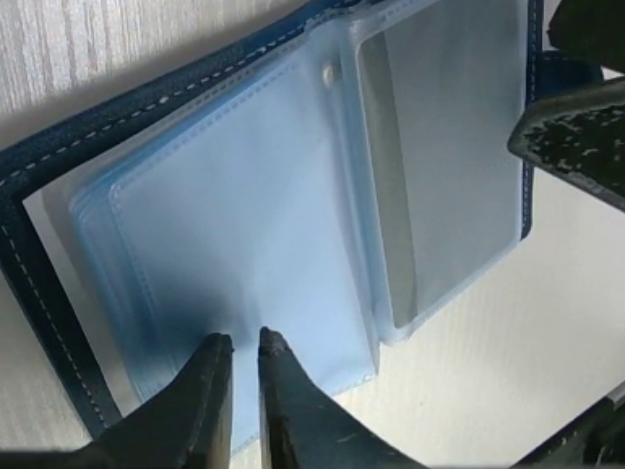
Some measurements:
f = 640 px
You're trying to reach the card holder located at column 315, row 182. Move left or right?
That's right.
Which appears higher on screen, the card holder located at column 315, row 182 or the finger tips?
In the shot, the card holder located at column 315, row 182 appears higher than the finger tips.
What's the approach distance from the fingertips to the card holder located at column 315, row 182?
That'd be 0.024 metres.
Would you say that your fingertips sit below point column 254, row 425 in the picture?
No.
